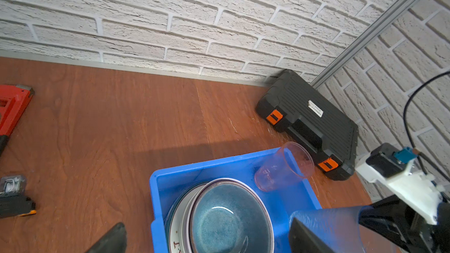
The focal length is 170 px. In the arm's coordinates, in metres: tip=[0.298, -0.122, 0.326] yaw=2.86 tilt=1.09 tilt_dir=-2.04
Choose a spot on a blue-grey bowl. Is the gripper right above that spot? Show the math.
Blue-grey bowl: pixel (228, 226)
Where the gripper would land: (160, 248)
Gap right in the picture ≈ 0.122 m
Gap up in the picture ≈ 0.032 m
Picture right, in the arm's axes = (cos(yaw), sin(yaw)) = (cos(2.86), sin(2.86)) = (-0.961, 0.278)
Picture up, in the arm's axes = (-sin(yaw), cos(yaw)) = (-0.278, -0.961)
Move = gap right * picture right + gap up * picture up = 0.122 * (-0.961, 0.278) + 0.032 * (-0.278, -0.961) = (-0.126, 0.003) m
Goal = tip + move = (0.298, -0.122) + (-0.126, 0.003) = (0.172, -0.119) m
Distance to move = sqrt((-0.126)^2 + 0.003^2) = 0.126 m
Lined up (within 0.02 m)? 0.126 >= 0.02, so no
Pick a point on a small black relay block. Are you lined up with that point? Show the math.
Small black relay block: pixel (6, 202)
Where the gripper would land: (160, 248)
Gap right in the picture ≈ -0.253 m
Gap up in the picture ≈ 0.063 m
Picture right, in the arm's axes = (cos(yaw), sin(yaw)) = (cos(2.86), sin(2.86)) = (-0.961, 0.278)
Picture up, in the arm's axes = (-sin(yaw), cos(yaw)) = (-0.278, -0.961)
Move = gap right * picture right + gap up * picture up = -0.253 * (-0.961, 0.278) + 0.063 * (-0.278, -0.961) = (0.226, -0.131) m
Goal = tip + move = (0.298, -0.122) + (0.226, -0.131) = (0.524, -0.253) m
Distance to move = sqrt(0.226^2 + (-0.131)^2) = 0.261 m
Lined up (within 0.02 m)? 0.261 >= 0.02, so no
